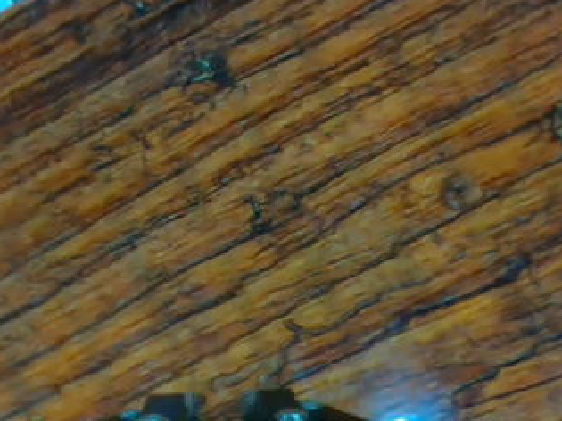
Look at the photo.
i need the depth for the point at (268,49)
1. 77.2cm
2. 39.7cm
2
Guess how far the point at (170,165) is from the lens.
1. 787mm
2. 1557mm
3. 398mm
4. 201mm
3
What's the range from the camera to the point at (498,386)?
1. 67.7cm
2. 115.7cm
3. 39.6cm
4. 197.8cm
3
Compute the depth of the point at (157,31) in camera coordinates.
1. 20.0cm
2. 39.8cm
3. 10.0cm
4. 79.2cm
2
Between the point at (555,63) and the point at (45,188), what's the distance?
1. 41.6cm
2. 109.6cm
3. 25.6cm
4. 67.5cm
3
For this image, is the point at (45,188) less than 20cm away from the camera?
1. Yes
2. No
2
